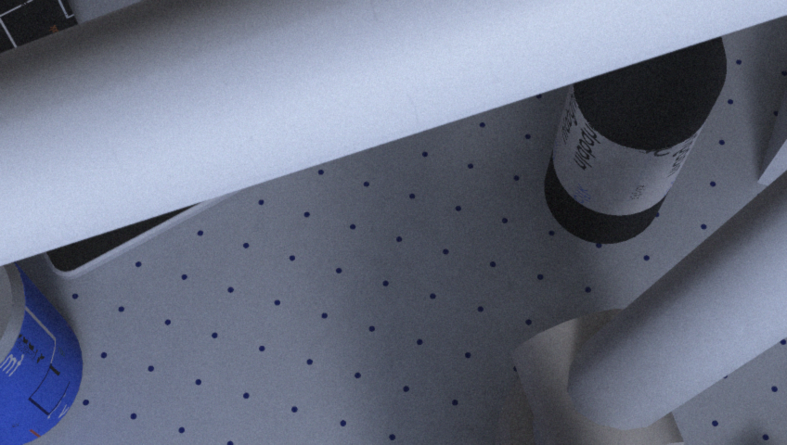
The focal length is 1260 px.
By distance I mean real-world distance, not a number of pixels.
Compute the norm of the vector from pixel column 639, row 220 to pixel column 402, row 172. Answer in a sentence. Pixel column 402, row 172 lies at a distance from pixel column 639, row 220 of about 123 mm.
For pixel column 189, row 2 and pixel column 720, row 178, whose distance to the camera is larger? Answer in a sentence. Of pixel column 189, row 2 and pixel column 720, row 178, the camera is farther from pixel column 720, row 178.
Give the depth of pixel column 25, row 35 relative to the camera. Answer in a sentence. In this image, the depth of pixel column 25, row 35 is roughly 654 mm.
Relative to the camera, is pixel column 53, row 119 nearer than pixel column 560, row 160? Yes
How far does pixel column 639, row 220 lie from the point of view of this shot? Answer in a sentence. Pixel column 639, row 220 appears at a camera distance of 613 mm.
Please estimate how far pixel column 560, row 160 lies from pixel column 189, row 2. Reply in plain English. Straight-line distance, pixel column 560, row 160 to pixel column 189, row 2: 381 mm.
